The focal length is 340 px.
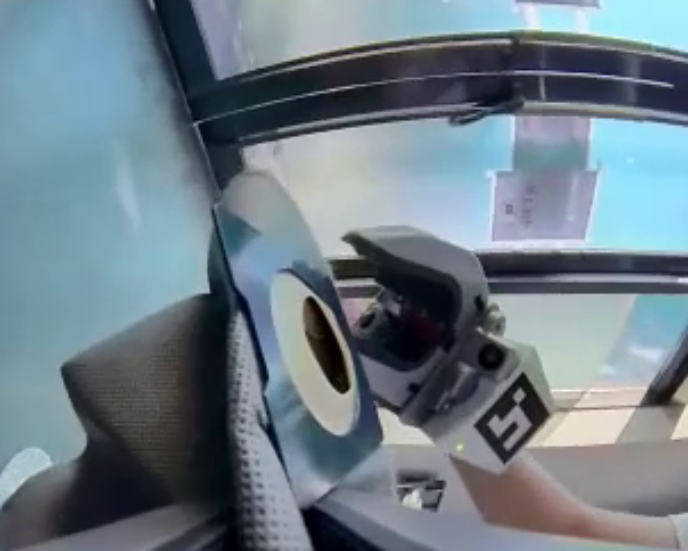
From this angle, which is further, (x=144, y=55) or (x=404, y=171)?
(x=404, y=171)

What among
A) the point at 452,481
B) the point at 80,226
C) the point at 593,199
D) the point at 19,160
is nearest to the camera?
the point at 19,160

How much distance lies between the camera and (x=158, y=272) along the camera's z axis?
1030mm

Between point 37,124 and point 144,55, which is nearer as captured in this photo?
point 37,124

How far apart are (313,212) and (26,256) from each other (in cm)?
108.2

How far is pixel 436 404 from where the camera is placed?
8.29 inches

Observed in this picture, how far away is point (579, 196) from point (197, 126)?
1.53 m

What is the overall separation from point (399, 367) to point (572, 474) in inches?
102.20

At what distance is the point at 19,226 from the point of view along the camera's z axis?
0.57 meters

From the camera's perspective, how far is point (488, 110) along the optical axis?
3.717ft

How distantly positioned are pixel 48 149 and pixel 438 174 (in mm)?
1259

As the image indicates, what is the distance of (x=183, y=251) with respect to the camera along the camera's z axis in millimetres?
1167

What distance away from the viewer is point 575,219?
1.36m

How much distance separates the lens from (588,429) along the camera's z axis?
177.3cm

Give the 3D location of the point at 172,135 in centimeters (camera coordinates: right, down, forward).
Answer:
(-59.5, -52.3, 112.4)

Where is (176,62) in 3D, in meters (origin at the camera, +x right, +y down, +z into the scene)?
(-0.586, -0.818, 1.118)

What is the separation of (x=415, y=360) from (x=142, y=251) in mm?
1024

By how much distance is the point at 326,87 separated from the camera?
1150 mm

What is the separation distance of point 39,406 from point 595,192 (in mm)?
1941

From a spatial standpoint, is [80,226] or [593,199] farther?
[593,199]

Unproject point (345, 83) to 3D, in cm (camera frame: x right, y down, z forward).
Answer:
(1.8, -65.6, 113.5)

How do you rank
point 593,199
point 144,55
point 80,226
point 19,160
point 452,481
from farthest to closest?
point 452,481 > point 593,199 > point 144,55 > point 80,226 > point 19,160

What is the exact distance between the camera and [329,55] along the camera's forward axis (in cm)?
109.3
